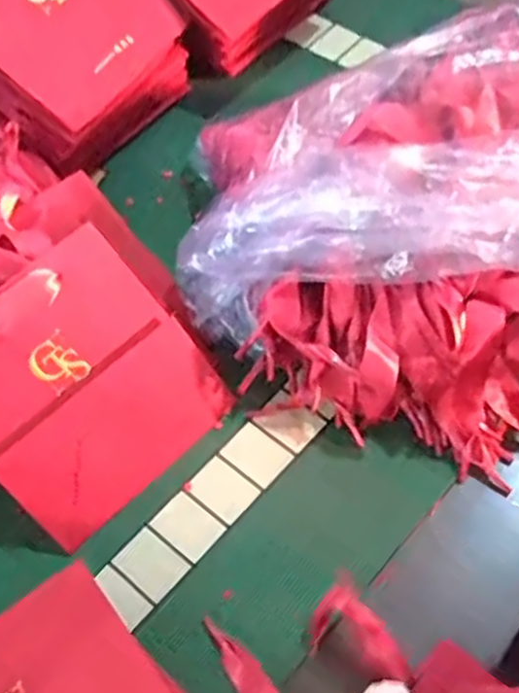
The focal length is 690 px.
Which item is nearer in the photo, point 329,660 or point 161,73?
point 329,660

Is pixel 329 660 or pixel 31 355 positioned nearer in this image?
pixel 329 660

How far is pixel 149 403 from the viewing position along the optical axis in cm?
42.6

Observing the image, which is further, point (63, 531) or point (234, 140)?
point (234, 140)

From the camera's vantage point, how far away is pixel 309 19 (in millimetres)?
641

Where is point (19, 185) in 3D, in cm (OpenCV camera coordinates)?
(-15.3, -10.0, 47.1)

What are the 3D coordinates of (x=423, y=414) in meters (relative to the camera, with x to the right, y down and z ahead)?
(0.100, 0.042, 0.416)

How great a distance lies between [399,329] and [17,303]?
0.22 metres

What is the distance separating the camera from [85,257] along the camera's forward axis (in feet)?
1.38

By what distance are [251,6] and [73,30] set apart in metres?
0.14

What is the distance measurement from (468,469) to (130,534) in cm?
20.8

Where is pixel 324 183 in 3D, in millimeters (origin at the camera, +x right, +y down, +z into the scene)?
(36, -86, 394)

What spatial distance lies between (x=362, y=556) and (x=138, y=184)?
35.4 centimetres

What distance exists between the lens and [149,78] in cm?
56.9

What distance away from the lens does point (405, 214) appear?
38.1 centimetres

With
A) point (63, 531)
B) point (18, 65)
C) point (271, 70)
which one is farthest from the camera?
point (271, 70)

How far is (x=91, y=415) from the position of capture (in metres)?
0.41

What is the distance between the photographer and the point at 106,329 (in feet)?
1.39

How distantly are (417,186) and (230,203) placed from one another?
108 millimetres

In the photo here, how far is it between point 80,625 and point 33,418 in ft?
0.40

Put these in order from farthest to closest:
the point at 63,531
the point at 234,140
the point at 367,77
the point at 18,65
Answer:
the point at 18,65 > the point at 234,140 > the point at 367,77 > the point at 63,531

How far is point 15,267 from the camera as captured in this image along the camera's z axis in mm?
418

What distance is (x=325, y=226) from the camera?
0.39 m
